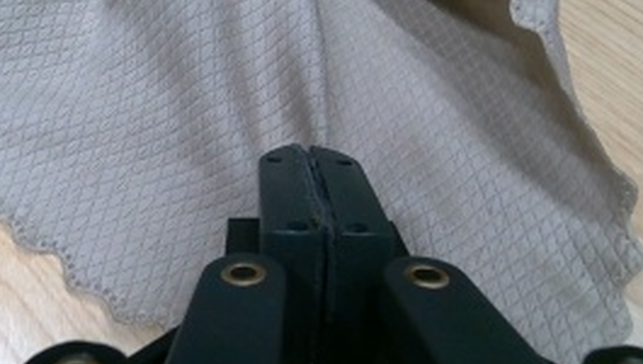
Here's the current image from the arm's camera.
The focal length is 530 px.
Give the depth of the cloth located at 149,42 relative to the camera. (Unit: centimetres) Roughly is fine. 11 cm
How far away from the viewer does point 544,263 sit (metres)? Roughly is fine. 0.10 m
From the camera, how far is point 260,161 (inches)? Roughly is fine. 4 in
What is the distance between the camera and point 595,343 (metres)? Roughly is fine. 0.09 m
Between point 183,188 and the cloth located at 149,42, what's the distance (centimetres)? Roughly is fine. 4 cm
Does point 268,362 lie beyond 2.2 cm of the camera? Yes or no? yes
